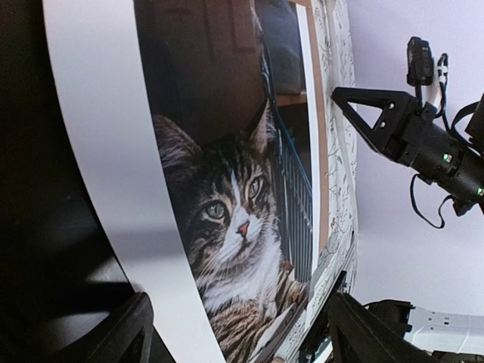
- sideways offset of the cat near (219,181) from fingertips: 11 millimetres left
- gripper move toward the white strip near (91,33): 48 millimetres left, 101 millimetres up, 16 millimetres forward
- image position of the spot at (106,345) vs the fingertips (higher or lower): lower
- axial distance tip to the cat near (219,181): 52 millimetres
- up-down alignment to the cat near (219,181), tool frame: 31 millimetres up
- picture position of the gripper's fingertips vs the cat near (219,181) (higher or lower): lower
